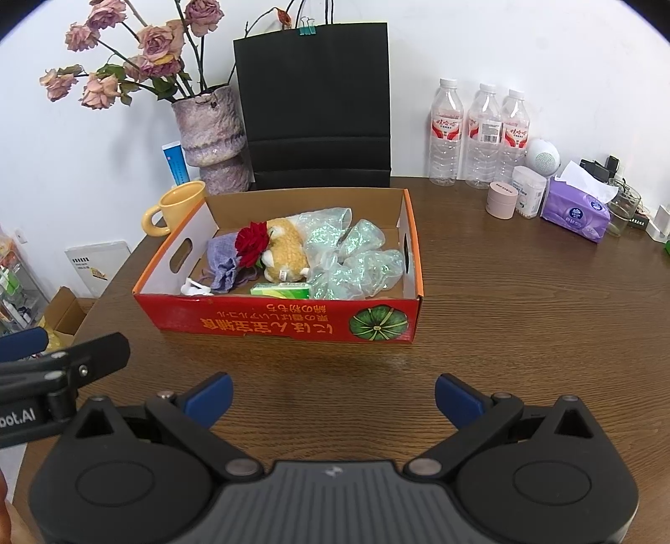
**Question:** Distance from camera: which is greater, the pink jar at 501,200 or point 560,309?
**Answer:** The pink jar at 501,200

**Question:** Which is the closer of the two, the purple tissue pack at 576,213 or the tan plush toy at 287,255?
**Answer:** The tan plush toy

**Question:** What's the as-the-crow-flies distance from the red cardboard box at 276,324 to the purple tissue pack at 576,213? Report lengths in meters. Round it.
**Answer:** 0.55 meters

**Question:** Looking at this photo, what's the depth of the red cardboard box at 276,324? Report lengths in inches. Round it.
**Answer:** 13 inches

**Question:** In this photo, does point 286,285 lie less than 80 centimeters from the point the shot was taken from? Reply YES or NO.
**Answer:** YES

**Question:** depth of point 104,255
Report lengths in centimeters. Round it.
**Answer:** 91 centimeters

